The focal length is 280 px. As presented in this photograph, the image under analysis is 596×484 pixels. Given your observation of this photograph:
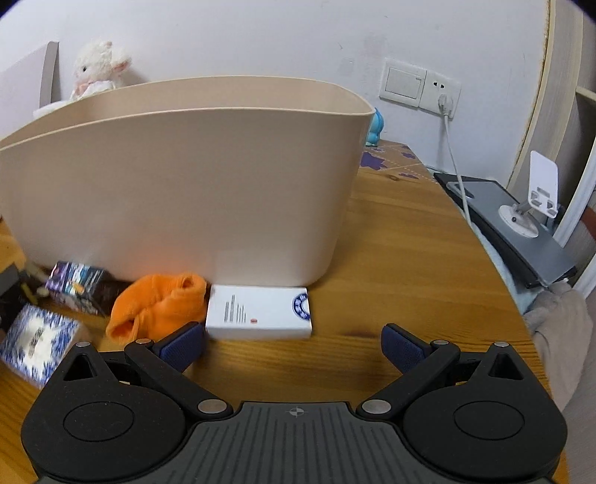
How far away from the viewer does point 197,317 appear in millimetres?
148

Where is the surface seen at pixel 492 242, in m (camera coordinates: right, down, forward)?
(0.323, -0.030, 0.381)

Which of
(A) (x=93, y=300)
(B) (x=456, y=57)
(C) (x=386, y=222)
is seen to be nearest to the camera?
(A) (x=93, y=300)

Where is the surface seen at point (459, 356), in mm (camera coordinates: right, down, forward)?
(56, 33, 81)

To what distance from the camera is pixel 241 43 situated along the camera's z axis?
402 mm

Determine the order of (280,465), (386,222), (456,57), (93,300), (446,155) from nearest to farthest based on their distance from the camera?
1. (280,465)
2. (93,300)
3. (386,222)
4. (456,57)
5. (446,155)

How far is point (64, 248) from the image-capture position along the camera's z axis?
136mm

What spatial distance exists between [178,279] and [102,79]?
0.510 m

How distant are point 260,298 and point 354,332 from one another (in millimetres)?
61

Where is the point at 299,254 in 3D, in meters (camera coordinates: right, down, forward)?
(0.001, -0.003, 0.151)

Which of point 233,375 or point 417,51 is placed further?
point 417,51

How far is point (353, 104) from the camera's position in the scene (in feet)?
0.566

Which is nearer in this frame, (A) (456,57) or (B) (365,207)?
(B) (365,207)

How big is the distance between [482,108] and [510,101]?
3.46 inches

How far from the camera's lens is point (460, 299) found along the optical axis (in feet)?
0.641

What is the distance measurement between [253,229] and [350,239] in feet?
0.403

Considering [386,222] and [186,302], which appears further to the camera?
[386,222]

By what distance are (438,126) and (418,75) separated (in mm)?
123

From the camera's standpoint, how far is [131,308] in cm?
13.2

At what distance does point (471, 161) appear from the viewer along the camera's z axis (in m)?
0.532

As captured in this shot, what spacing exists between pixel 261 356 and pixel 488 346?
0.160 meters

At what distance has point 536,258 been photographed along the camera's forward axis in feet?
1.086

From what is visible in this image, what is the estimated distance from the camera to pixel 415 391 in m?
0.063
